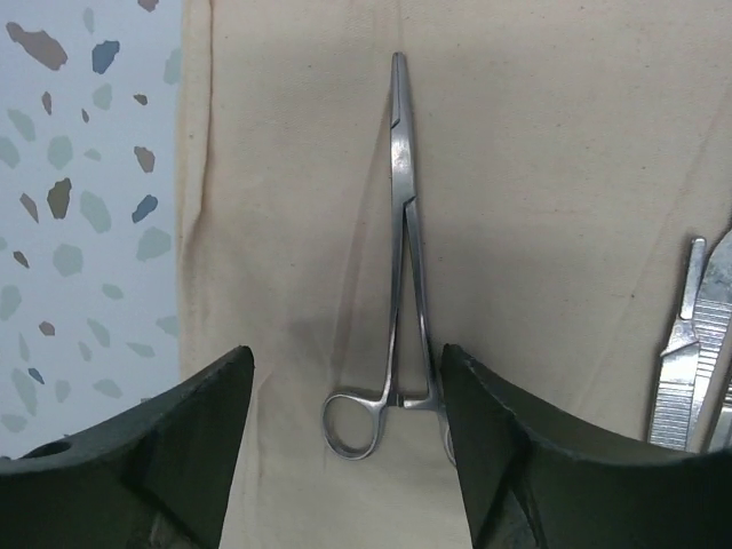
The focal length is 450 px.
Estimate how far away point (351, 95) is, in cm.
13.8
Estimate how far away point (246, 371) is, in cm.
13.8
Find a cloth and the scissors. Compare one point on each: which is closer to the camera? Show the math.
Cloth: at (575, 119), depth ≈ 12.0 cm
Scissors: at (378, 403), depth ≈ 16.2 cm
Compare the depths: 12.0 < 16.2
Closer: cloth
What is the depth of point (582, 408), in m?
0.14
